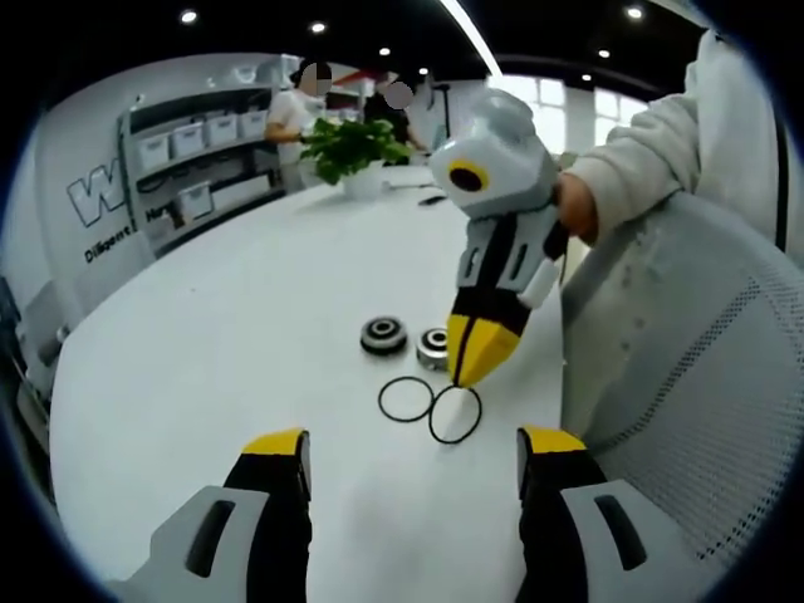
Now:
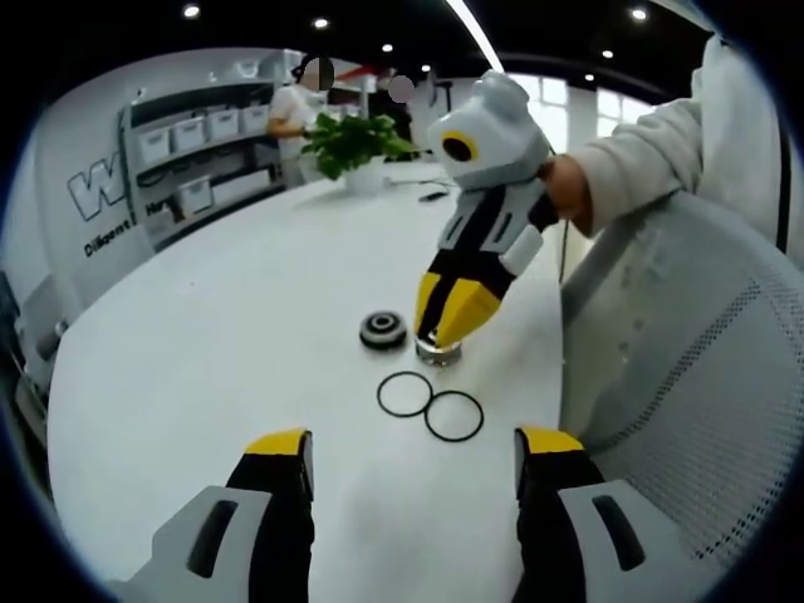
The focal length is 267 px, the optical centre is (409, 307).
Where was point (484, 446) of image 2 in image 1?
[485, 449]
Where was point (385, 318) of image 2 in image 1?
[385, 323]
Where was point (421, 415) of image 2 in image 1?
[422, 419]
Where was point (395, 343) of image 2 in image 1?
[395, 348]
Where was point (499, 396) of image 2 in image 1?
[501, 400]
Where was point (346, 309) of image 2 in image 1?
[346, 315]
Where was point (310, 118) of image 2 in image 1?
[308, 123]
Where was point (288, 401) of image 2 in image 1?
[290, 406]
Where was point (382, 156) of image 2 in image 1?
[381, 160]
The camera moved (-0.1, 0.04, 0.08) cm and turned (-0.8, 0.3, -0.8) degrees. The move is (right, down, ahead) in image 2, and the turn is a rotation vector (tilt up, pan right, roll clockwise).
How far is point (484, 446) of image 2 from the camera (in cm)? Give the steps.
In image 1: (485, 449)
Lens distortion: too large to triangulate
Depth by eye ≈ 16.0 cm
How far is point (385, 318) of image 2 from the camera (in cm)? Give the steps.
In image 1: (385, 323)
Lens distortion: small
With the camera's turn undone = (385, 323) rotated by (0.8, -0.3, 0.8) degrees = (383, 319)
Shift in x = 383 - 385 = -2 px, too small to triangulate
Depth by eye ≈ 24.7 cm
